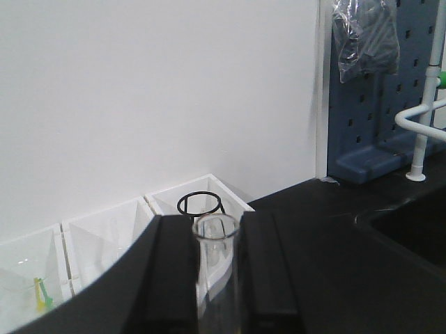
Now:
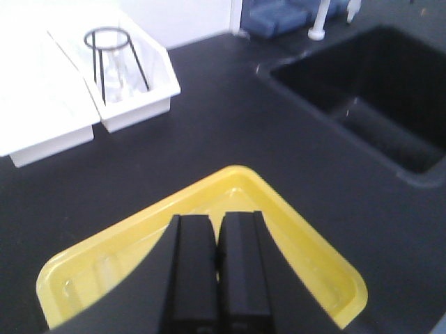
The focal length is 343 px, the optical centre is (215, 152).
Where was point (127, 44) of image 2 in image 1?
[218, 207]
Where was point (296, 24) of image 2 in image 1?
[390, 168]
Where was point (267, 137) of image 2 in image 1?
[385, 312]
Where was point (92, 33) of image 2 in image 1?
[185, 198]
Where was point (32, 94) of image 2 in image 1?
hidden
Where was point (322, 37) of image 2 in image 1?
[423, 178]
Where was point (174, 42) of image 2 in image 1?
[261, 193]
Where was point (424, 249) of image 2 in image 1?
out of view
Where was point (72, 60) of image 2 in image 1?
hidden
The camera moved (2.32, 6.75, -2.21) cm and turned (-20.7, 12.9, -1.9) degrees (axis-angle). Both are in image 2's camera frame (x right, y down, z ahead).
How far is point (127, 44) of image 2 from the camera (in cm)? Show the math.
Match in image 1: (218, 207)
Lens distortion: small
With the camera's turn undone = (218, 207) rotated by (20.7, -12.9, 1.9) degrees = (139, 80)
Parallax in y = 80 - 44 = 36 px
Pixels from centre = 80 - 152 = -72 px
Depth = (focal length * move down - pixels from centre * move ahead) / parallax = (343 * 6.75 - (-72) * (-2.21)) / 36 = (2315.25 - 159.12) / 36 = 2156.13 / 36 = 59.9 cm
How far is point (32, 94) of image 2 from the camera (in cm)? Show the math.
Match in image 1: hidden, so can't triangulate
Estimated depth ~ 66.0 cm
